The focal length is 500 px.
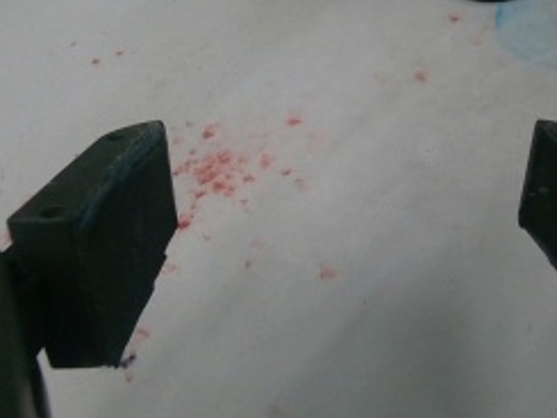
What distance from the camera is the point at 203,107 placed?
0.19 m

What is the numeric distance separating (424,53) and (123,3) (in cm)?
15.7

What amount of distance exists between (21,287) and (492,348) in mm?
99

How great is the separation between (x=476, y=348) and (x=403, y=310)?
0.78 inches

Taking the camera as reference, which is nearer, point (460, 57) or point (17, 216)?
point (17, 216)

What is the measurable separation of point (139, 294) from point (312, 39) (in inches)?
5.11

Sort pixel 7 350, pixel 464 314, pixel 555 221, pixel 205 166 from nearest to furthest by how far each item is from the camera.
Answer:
pixel 7 350 < pixel 555 221 < pixel 464 314 < pixel 205 166

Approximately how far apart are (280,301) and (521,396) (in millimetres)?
65

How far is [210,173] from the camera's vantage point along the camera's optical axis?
0.17 metres

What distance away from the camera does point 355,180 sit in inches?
5.94

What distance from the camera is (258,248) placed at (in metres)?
0.15

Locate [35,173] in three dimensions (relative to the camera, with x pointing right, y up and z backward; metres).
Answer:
(-0.095, 0.014, -0.203)

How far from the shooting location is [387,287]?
131 millimetres

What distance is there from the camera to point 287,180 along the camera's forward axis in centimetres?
16.0

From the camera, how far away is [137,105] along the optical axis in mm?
203

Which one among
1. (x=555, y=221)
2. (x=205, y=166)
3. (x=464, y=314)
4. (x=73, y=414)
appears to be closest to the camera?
(x=555, y=221)

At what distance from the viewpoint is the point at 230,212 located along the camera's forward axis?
16.1 centimetres

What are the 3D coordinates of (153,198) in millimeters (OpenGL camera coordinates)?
(-25, 2, -101)

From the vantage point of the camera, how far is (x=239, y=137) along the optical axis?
0.577ft

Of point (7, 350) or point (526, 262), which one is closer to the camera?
point (7, 350)

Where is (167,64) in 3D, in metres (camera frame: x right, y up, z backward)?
(-0.046, 0.061, -0.210)

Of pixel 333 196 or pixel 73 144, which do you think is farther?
pixel 73 144

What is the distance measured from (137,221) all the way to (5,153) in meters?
0.15
